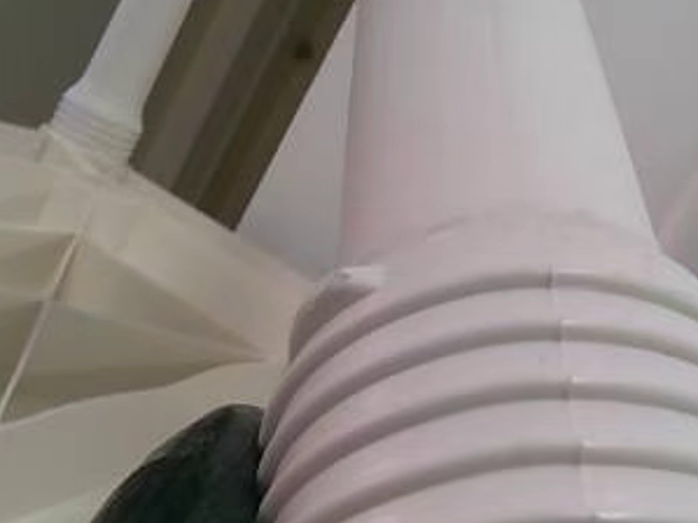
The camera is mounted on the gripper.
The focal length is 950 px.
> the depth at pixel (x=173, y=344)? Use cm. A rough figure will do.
38 cm.
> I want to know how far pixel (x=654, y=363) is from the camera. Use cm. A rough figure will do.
7 cm.
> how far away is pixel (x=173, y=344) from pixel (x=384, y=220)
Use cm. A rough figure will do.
30 cm.
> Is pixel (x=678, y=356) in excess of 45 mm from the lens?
Yes.
